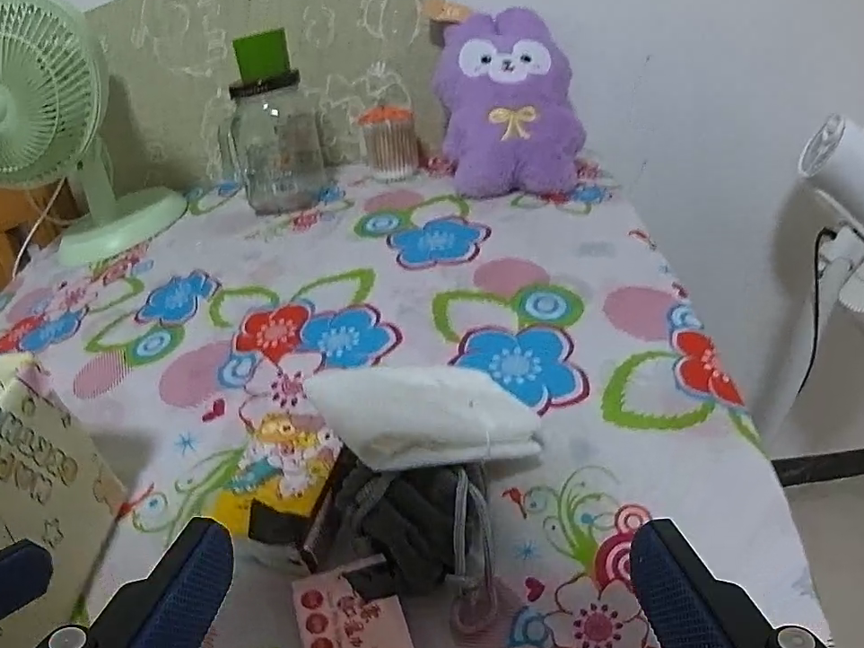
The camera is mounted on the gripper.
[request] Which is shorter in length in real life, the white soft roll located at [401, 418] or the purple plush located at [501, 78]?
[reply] the white soft roll
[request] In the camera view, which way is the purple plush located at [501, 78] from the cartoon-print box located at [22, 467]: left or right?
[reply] right
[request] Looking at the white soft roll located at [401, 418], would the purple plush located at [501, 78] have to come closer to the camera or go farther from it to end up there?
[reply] closer
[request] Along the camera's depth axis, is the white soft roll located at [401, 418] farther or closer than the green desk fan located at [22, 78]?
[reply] closer
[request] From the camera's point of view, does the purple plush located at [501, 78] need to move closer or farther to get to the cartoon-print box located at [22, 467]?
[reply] closer
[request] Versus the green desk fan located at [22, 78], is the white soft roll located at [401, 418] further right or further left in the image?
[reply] right
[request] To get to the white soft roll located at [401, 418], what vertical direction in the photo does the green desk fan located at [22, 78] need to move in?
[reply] down
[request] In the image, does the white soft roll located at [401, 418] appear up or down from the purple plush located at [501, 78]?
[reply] down
